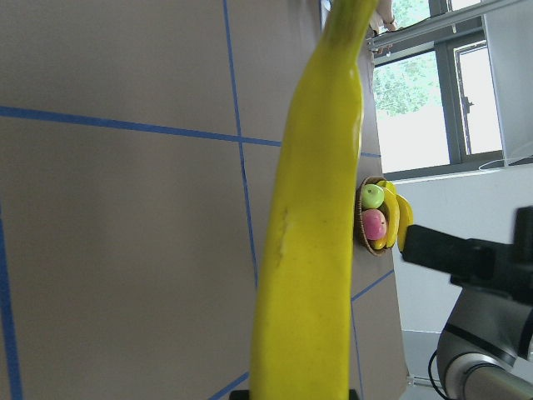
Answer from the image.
- In a depth map coloured red for near and blue for far, would the ribbed yellow fruit @ (330, 87) be bluer than the green apple?
= no
- Moving the green apple away from the photo's centre by pushing: which side is the pusher on, right or left?
= left
- Which of the green apple or the ribbed yellow fruit @ (330, 87) survives longer if the picture is cropped downward from its top?
= the green apple
- Measuring in pixels up from the bottom edge of the photo, is the ribbed yellow fruit @ (330, 87) at a lesser height than the green apple?
= no
- With focus locked on the green apple, does the ribbed yellow fruit @ (330, 87) sit behind the focus or in front of the focus?
= in front of the focus
- If the robot turns its camera a little to the left, does the green apple move toward the middle of the view?
= no
